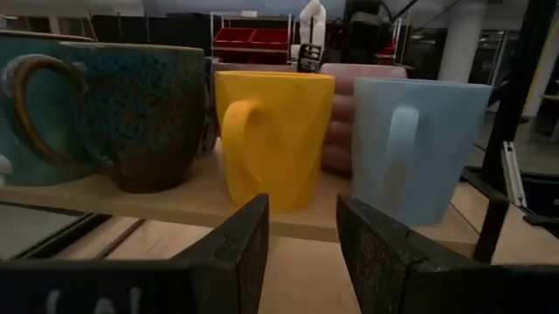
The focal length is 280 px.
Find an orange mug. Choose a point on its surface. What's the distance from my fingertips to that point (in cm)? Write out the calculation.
Where the fingertips would meet: pixel (307, 209), depth ≈ 11.0 cm
Orange mug: pixel (272, 135), depth ≈ 18.9 cm
Forward = object depth - fingertip depth = 18.9 - 11.0 = 7.9 cm
Right of the fingertips ≈ -1.6 cm
Down from the fingertips ≈ -3.5 cm
Distance = sqrt(forward^2 + right^2 + down^2) = sqrt(7.9^2 + (-1.6)^2 + (-3.5)^2) = 8.8 cm
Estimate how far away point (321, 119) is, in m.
0.202
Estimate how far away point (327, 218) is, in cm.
21.3
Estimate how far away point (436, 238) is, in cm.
19.3
